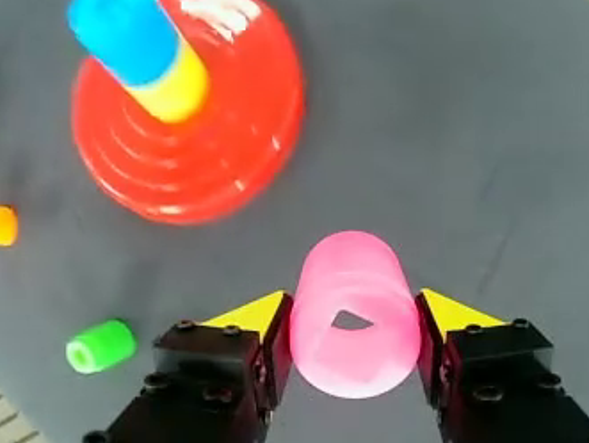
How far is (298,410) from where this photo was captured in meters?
0.239

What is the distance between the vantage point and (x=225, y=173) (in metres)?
0.225

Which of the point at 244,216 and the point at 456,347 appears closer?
the point at 456,347

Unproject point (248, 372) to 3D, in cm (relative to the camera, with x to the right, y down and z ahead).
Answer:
(-1.2, 3.7, 8.7)

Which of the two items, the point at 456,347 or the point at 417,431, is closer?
the point at 456,347

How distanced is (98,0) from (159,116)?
3.83 inches

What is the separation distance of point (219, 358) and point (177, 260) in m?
0.173

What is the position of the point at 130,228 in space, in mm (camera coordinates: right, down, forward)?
(-117, 9, 251)

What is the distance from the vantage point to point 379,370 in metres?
0.106

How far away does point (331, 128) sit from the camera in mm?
243

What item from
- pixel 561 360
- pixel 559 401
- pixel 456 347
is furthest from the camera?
pixel 561 360

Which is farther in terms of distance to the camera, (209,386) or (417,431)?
(417,431)

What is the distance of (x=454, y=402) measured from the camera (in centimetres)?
7.7

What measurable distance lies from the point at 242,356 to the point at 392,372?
4.7 centimetres

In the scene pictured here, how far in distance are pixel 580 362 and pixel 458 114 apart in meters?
0.224

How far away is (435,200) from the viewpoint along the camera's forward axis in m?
0.236

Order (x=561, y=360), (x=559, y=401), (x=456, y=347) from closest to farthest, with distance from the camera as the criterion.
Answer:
(x=559, y=401) < (x=456, y=347) < (x=561, y=360)

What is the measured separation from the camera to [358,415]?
0.772 ft

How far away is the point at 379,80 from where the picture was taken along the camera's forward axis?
0.241 meters

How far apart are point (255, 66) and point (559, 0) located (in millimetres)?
275

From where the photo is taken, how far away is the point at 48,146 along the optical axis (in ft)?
0.849

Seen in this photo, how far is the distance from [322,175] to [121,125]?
0.461 feet

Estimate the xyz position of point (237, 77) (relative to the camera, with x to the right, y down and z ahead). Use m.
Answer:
(-0.039, -0.090, 0.226)
